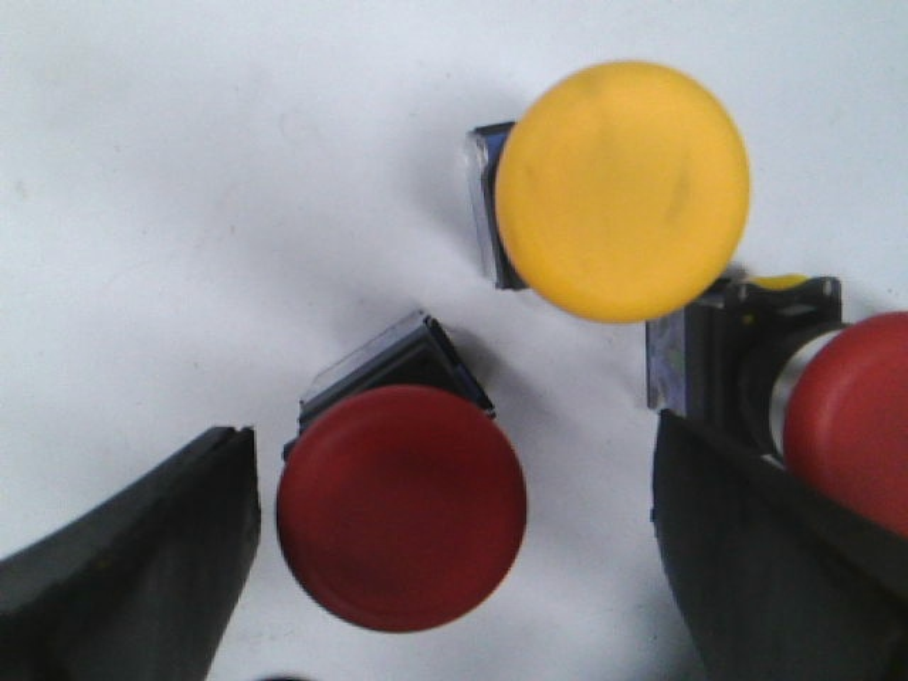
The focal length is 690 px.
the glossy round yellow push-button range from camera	0.102 m
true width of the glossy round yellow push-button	0.038 m
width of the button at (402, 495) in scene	0.038 m
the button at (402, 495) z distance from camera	0.105 m
